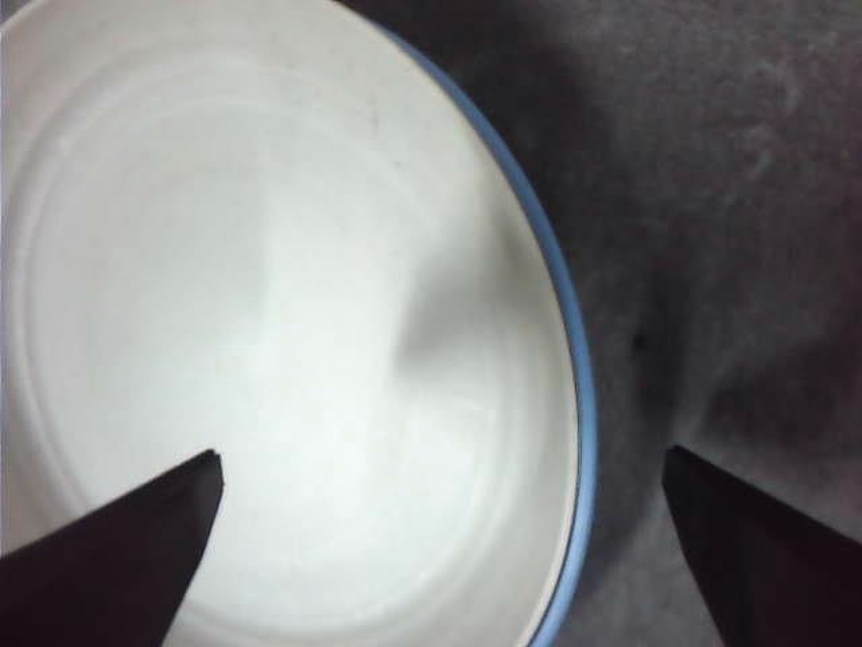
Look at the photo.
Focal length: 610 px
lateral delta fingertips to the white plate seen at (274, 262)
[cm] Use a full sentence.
To line the gripper up with the white plate seen at (274, 262), it needs to move 5cm left.
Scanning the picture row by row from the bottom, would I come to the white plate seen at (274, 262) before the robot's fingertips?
No.
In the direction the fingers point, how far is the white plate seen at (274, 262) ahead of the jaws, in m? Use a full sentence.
In the pointing direction, the distance still to close between the jaws and the white plate seen at (274, 262) is 0.06m.
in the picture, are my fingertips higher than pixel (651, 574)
Yes.
